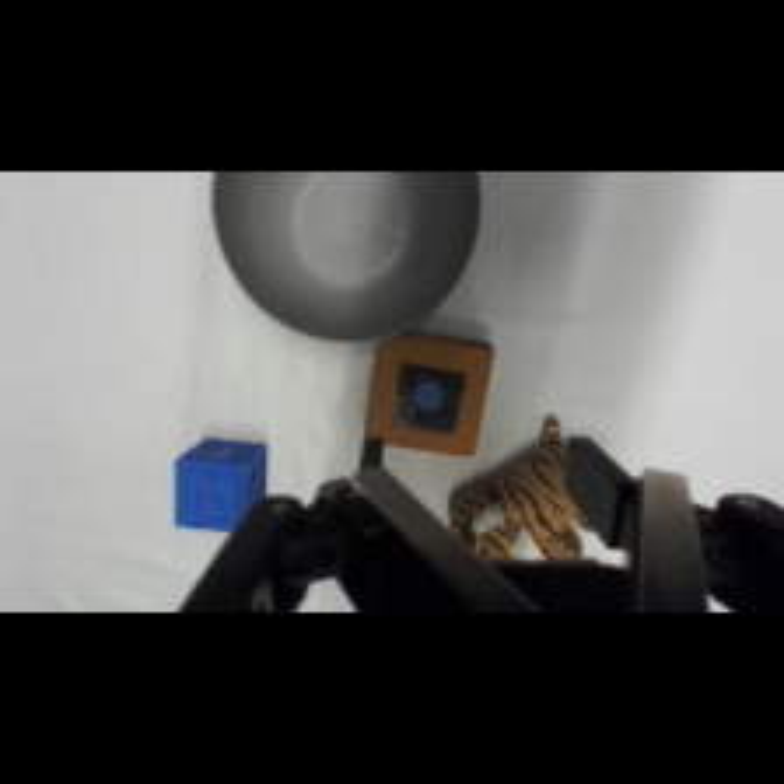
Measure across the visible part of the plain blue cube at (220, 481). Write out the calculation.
Real size ≈ 7.5 cm
Edges: (220, 439), (220, 530)
Apparent size = 530 − 439 = 91 px
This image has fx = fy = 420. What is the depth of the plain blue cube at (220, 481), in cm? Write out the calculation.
Distance from the camera = focal length × real size / apparent size = 420 × 7.5 / 91 = 34.6 cm
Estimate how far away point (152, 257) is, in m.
0.348
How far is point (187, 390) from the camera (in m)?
0.369
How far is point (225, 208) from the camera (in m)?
0.292
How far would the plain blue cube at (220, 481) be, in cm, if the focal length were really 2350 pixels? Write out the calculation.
Distance from the camera = focal length × real size / apparent size = 2350 × 7.5 / 91 = 193.7 cm
